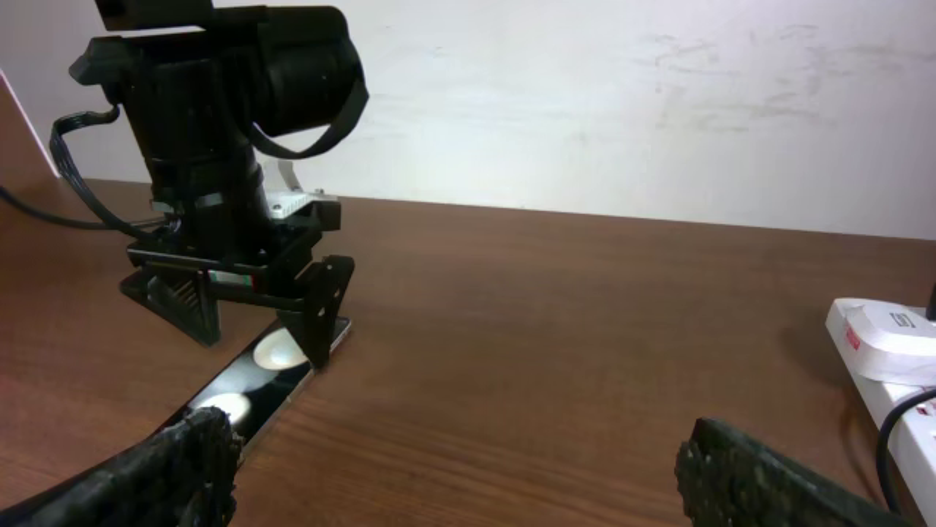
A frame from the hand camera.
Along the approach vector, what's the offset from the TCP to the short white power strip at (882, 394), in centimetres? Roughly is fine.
Around 16 cm.
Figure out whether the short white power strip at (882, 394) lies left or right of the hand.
Right.
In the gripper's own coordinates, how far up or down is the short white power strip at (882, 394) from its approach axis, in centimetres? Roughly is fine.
13 cm down.
